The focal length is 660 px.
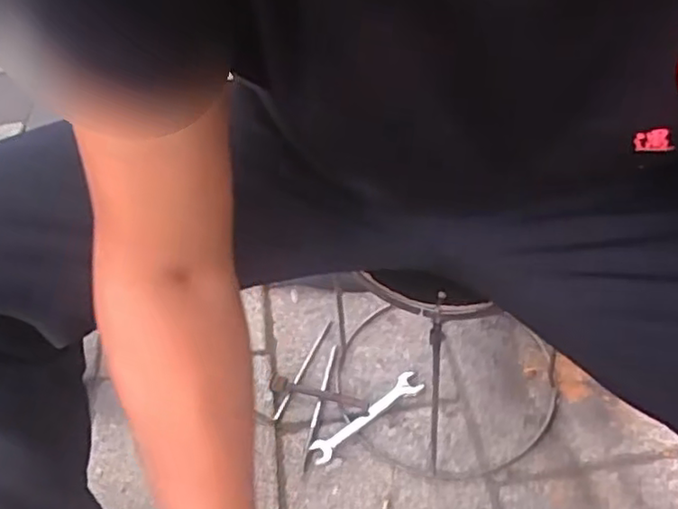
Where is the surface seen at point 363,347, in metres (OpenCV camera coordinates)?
(0.035, 0.130, 0.932)

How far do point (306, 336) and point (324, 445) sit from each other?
17.2 centimetres

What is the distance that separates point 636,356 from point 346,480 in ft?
1.435

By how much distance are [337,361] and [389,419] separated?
0.111 metres

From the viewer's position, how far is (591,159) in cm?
30.4

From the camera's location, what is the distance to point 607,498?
75.0 cm

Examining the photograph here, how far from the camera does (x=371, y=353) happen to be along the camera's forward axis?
92.5cm

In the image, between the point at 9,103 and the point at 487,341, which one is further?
the point at 9,103

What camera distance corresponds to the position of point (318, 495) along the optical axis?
78.4 cm

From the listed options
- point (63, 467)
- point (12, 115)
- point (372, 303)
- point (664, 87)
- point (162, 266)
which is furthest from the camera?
point (12, 115)

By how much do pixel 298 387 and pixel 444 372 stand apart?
0.650 ft

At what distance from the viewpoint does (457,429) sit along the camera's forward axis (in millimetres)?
829

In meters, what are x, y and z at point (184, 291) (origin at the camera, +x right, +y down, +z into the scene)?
(-0.095, 0.022, 0.407)

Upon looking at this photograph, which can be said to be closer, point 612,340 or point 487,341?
point 612,340

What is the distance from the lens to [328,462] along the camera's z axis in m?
0.813

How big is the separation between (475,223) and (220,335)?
0.195 m

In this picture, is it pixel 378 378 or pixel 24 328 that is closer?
pixel 24 328

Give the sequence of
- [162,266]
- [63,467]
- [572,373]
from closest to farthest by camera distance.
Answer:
[162,266]
[63,467]
[572,373]

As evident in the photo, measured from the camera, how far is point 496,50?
26.0 cm

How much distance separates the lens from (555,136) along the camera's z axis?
0.961ft

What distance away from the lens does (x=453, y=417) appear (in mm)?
843

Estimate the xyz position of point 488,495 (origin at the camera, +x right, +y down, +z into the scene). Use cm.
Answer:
(17.2, 27.7, 76.2)

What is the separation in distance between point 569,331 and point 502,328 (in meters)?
0.430
